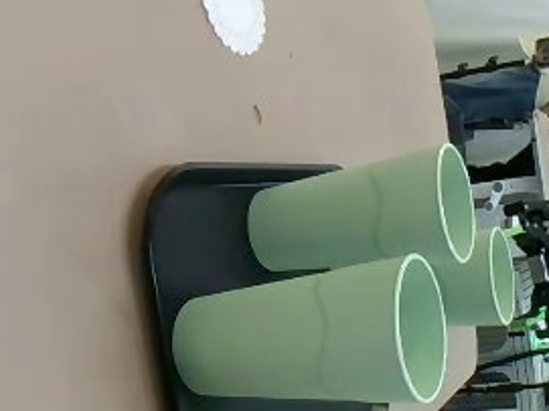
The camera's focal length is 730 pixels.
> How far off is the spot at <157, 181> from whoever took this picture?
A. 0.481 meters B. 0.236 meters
A.
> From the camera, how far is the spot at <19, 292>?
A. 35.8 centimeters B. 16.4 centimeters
A.
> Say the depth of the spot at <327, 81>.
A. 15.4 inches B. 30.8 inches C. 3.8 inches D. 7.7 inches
B.
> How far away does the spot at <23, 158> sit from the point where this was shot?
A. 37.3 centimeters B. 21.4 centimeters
A.
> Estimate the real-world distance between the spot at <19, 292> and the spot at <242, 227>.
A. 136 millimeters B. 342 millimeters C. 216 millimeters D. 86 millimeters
C.
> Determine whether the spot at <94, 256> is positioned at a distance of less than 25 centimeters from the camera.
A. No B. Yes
A.
